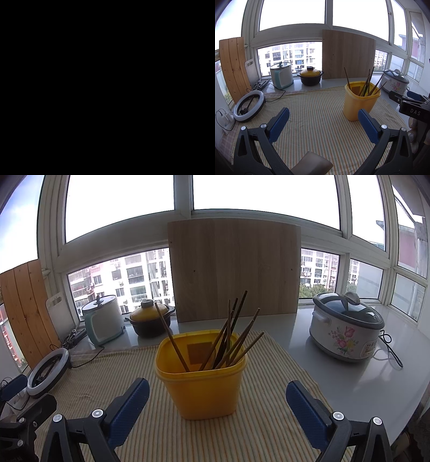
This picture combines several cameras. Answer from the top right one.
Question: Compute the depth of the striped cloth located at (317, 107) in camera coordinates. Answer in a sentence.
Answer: The striped cloth located at (317, 107) lies at roughly 15.5 inches from the camera.

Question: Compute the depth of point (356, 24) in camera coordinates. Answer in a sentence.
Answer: Point (356, 24) lies at roughly 24.6 inches from the camera.

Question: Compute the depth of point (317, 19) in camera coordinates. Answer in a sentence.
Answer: Point (317, 19) lies at roughly 20.5 inches from the camera.

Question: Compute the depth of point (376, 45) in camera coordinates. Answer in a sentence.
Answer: Point (376, 45) lies at roughly 27.3 inches from the camera.

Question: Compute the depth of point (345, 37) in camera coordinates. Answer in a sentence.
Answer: Point (345, 37) lies at roughly 22.8 inches from the camera.

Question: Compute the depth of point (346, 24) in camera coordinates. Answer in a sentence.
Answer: Point (346, 24) lies at roughly 24.1 inches from the camera.

